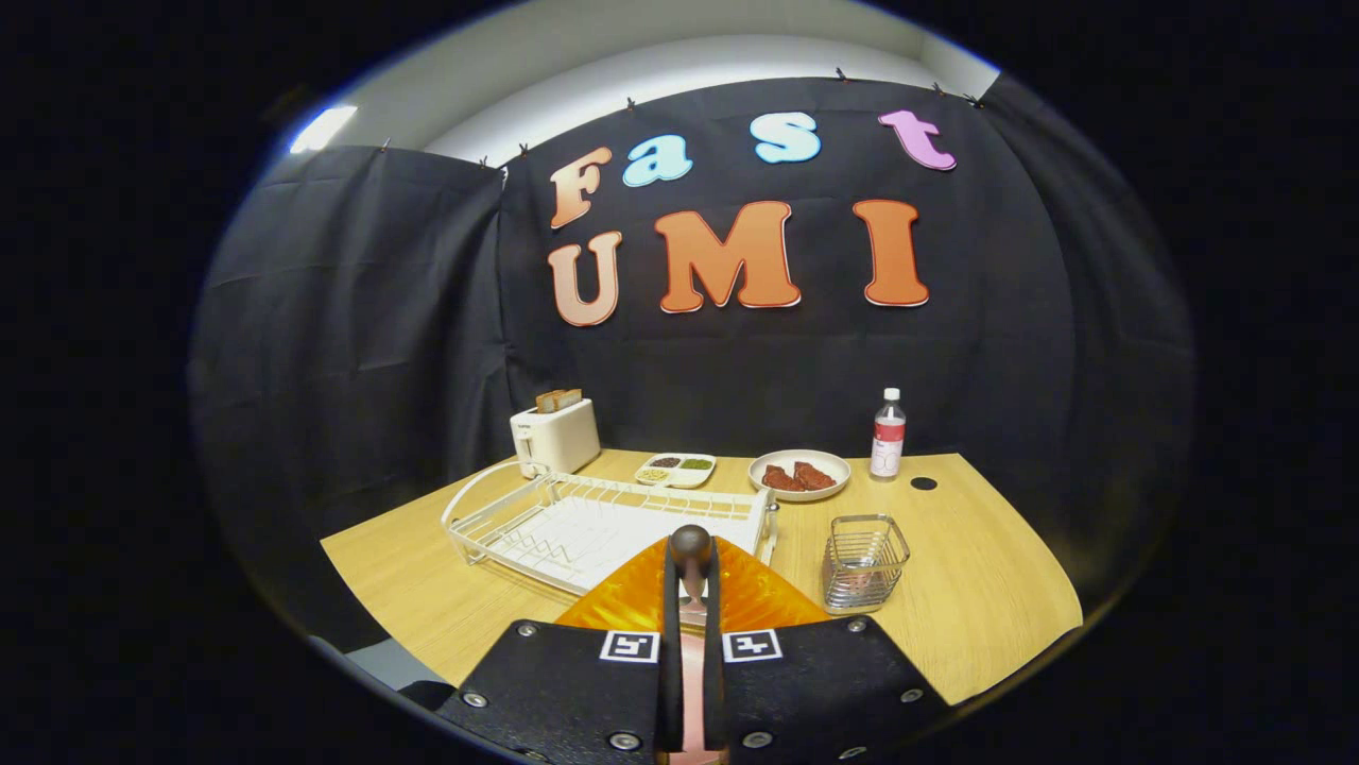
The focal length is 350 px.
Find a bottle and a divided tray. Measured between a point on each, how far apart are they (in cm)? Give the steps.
Bottle: at (888, 434), depth ≈ 53.0 cm
Divided tray: at (675, 470), depth ≈ 68.9 cm
Gap in the image plane ≈ 38.3 cm
Depth gap = 68.9 - 53.0 = 15.9 cm
Distance = sqrt(gap in the image plane^2 + depth gap^2) = sqrt(38.3^2 + 15.9^2) = 41.5 cm
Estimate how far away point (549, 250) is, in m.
0.947
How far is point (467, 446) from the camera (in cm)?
94.2
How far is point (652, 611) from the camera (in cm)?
8.6
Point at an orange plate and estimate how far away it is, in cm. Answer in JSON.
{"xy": [628, 600], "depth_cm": 9.2}
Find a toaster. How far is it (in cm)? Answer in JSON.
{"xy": [553, 436], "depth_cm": 64.3}
